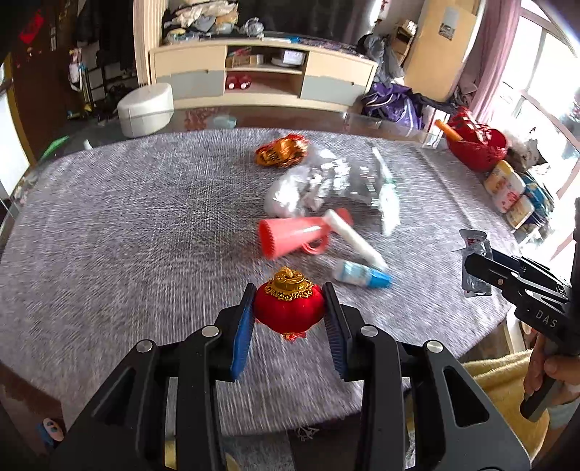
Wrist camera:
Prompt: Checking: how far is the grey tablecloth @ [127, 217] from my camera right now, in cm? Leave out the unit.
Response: 20.7

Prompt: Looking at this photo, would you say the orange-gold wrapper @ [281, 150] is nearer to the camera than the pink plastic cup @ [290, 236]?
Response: No.

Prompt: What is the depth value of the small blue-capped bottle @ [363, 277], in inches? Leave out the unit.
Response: 7.6

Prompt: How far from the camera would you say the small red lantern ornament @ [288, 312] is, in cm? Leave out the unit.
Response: 9.6

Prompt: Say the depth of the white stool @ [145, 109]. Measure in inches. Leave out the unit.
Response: 30.6

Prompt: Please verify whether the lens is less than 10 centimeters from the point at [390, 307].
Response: No.

